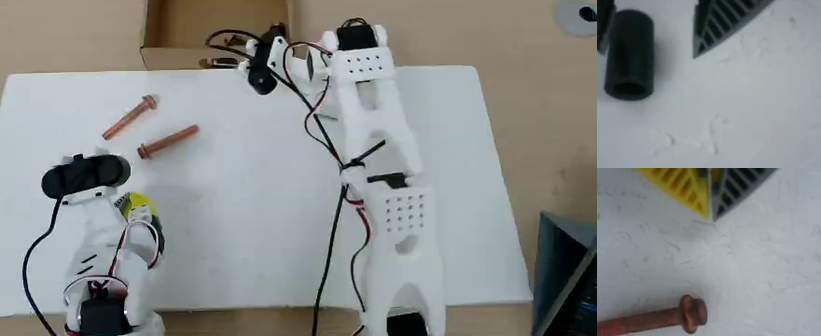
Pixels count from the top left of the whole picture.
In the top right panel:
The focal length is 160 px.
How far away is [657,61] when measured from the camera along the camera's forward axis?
0.14m

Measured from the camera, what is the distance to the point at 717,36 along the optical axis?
77mm

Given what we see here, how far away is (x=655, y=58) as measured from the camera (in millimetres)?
138

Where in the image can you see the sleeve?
[628, 56]

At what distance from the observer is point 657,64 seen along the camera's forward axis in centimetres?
14.0
